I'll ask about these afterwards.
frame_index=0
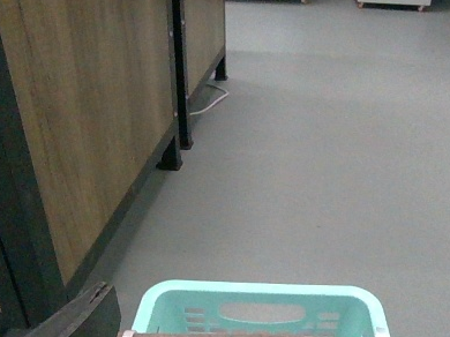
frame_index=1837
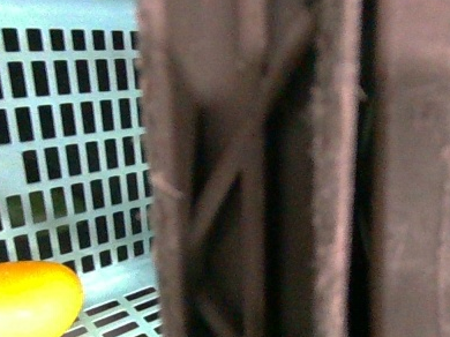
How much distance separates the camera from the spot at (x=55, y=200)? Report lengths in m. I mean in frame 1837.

0.300

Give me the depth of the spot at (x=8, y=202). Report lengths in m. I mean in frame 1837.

0.283

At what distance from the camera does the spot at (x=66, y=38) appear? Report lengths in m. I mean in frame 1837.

0.291

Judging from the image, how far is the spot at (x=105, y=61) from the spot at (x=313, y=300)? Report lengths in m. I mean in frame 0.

0.528

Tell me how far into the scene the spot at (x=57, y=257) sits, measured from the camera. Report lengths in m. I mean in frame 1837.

0.305

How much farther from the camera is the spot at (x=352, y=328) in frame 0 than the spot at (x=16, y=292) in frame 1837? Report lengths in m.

0.297

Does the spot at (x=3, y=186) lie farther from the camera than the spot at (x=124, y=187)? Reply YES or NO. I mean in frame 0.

NO

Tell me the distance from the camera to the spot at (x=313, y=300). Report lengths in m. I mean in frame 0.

0.551

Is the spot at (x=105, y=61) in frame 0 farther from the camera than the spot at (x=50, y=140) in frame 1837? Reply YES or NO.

YES

